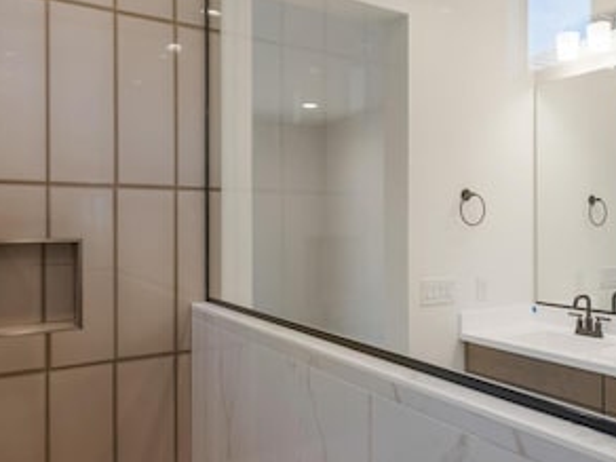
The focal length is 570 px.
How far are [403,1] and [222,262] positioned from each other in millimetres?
1116

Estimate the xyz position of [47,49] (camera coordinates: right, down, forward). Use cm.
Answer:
(-78, -56, 186)

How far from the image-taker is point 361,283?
5.84 feet

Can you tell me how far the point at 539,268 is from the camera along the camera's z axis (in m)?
2.14

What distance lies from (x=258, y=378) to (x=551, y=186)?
53.3 inches

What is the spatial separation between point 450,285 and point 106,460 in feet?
4.14

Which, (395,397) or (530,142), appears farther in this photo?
(530,142)

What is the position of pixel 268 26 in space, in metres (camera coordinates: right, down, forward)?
(-0.12, -0.68, 1.90)

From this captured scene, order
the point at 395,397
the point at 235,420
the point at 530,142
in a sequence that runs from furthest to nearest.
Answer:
the point at 530,142, the point at 235,420, the point at 395,397

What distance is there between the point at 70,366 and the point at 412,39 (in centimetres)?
155

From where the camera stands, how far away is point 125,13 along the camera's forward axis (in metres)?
1.97

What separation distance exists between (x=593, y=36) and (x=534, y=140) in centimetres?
46

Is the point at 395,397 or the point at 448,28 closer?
the point at 395,397

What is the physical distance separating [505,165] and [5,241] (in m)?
1.72

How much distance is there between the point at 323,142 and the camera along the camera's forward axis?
1892mm

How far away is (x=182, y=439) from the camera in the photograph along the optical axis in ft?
6.90

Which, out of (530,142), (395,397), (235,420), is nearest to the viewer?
(395,397)

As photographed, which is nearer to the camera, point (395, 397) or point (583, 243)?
point (395, 397)

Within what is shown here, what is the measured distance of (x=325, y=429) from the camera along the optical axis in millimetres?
1232

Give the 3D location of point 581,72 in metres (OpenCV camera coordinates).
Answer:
(1.05, -0.61, 2.02)

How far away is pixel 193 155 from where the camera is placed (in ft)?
6.91

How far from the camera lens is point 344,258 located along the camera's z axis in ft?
6.11

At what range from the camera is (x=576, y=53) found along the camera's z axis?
1.98 metres
